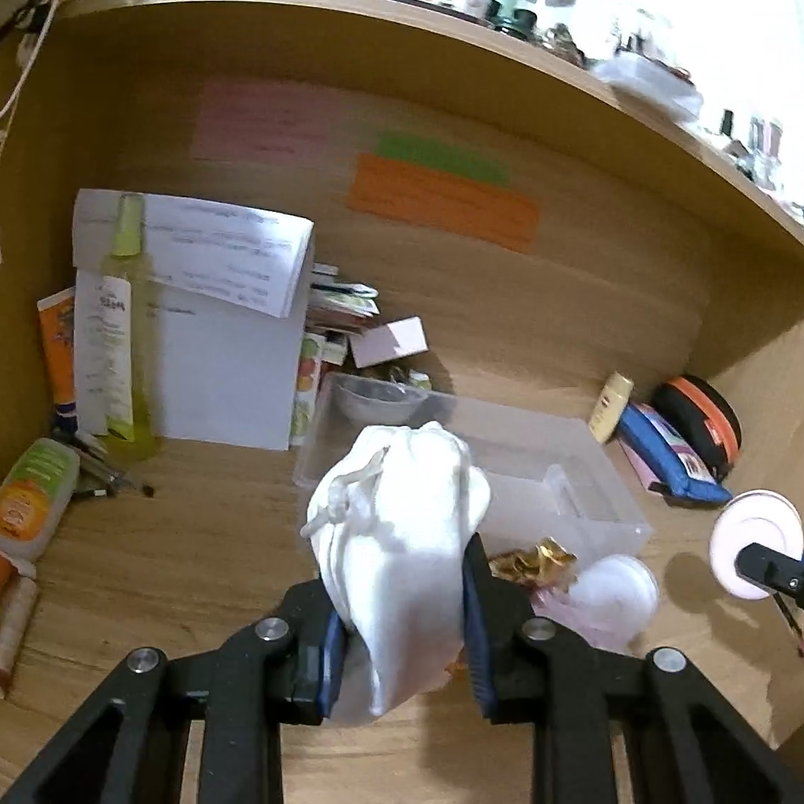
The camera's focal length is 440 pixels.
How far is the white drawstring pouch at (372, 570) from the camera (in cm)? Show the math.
True size ≈ 3.3 cm
Edge pixels: (317, 560), (462, 587)
Apparent size = √((462 - 317)² + (587 - 560)²) = 147 px
Depth = focal length · true size / apparent size = 440 · 3.3 / 147 = 9.9 cm
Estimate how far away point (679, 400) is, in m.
0.49
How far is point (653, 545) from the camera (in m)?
0.39
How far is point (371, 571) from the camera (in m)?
0.09
